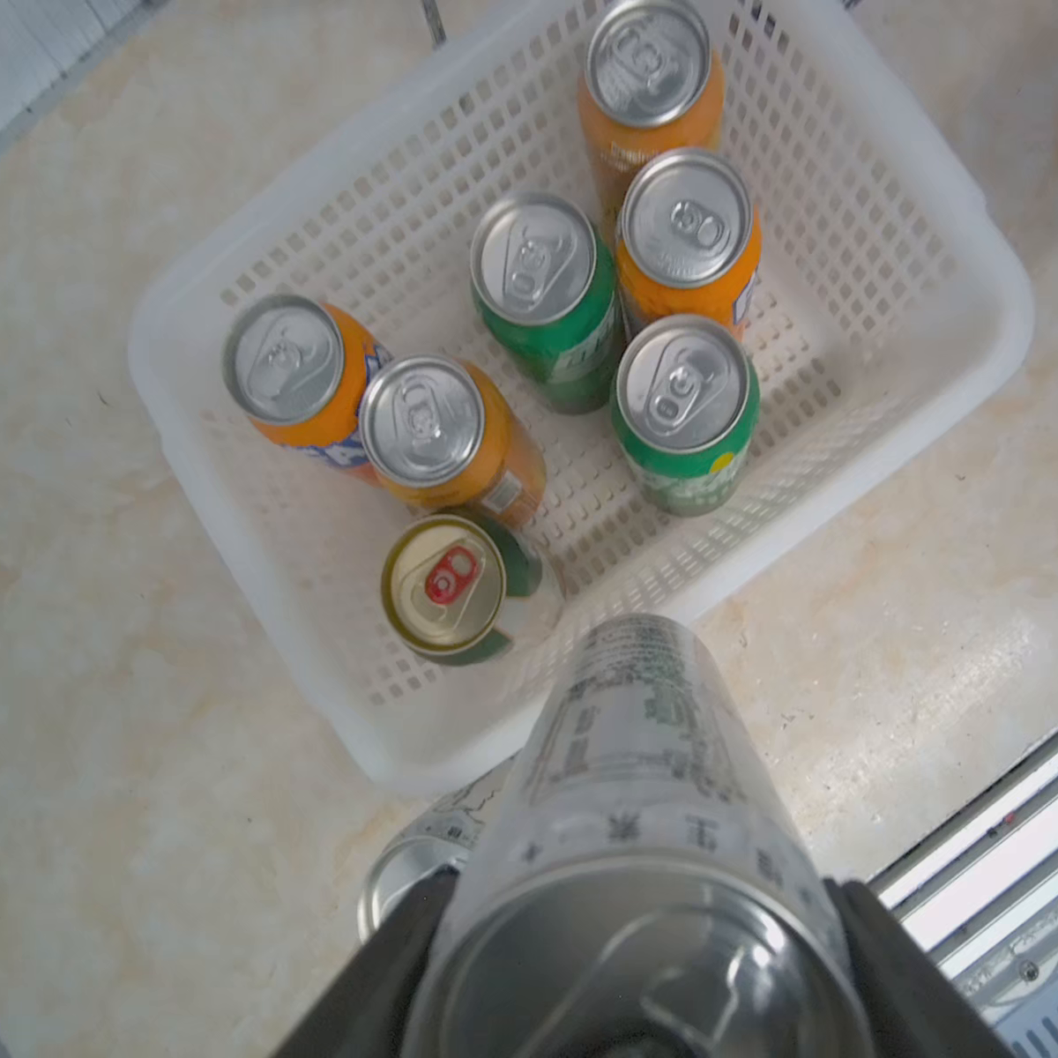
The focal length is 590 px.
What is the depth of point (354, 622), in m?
0.289
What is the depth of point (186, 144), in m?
0.392
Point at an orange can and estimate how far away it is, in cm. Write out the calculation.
Pixel: (650, 93)
Edges: (579, 119), (721, 119)
Size in pixels = 721 - 579 = 142 px
True size ≈ 6.2 cm
Distance = focal length × true size / size in pixels = 590 × 6.2 / 142 = 25.8 cm
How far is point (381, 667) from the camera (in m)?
0.286
